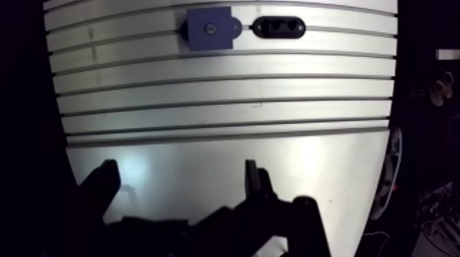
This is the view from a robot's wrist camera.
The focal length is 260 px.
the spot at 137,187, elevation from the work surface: 0 inches
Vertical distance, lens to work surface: 21 inches
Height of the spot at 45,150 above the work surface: 1 inch
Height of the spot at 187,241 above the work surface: 18 inches
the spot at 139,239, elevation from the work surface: 18 inches
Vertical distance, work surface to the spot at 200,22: 3 inches
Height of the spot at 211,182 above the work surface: 0 inches
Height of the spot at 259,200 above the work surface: 17 inches
